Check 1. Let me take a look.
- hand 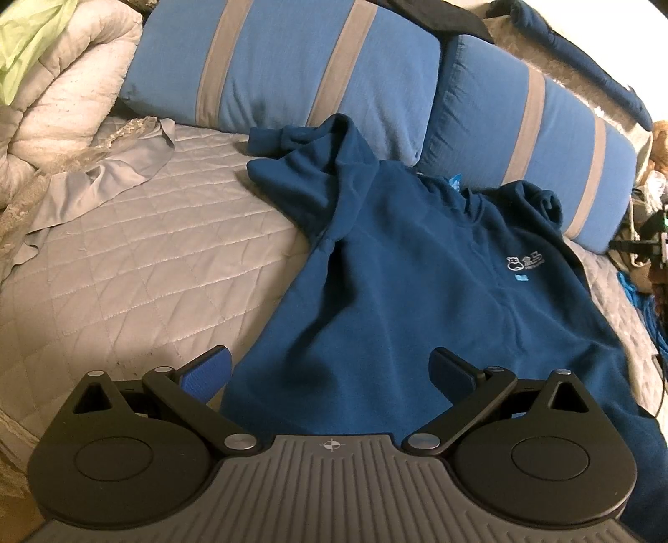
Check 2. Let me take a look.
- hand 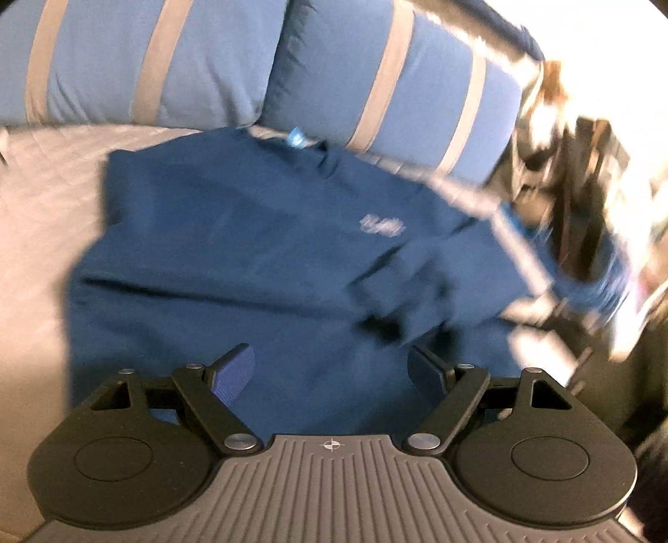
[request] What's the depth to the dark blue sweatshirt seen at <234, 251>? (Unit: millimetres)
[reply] Approximately 279 mm.
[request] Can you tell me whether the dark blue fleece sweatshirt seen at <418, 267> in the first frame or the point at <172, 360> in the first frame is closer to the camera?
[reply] That would be the point at <172, 360> in the first frame.
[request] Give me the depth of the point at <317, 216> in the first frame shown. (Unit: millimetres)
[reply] Approximately 313 mm.
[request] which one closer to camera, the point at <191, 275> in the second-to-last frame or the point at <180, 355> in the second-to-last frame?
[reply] It's the point at <180, 355> in the second-to-last frame.
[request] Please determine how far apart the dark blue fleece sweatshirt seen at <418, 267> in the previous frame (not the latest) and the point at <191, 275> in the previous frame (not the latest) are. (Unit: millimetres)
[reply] ~213 mm
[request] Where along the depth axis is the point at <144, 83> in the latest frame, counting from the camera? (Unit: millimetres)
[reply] Roughly 320 mm from the viewpoint.
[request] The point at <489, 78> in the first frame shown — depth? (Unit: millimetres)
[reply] 426 mm.
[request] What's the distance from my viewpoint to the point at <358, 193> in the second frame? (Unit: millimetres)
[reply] The point at <358, 193> in the second frame sits about 446 mm away.
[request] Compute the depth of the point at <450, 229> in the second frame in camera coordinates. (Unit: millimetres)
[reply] Approximately 476 mm.
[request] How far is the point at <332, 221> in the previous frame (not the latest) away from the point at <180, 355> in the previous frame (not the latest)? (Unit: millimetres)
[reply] roughly 172 mm
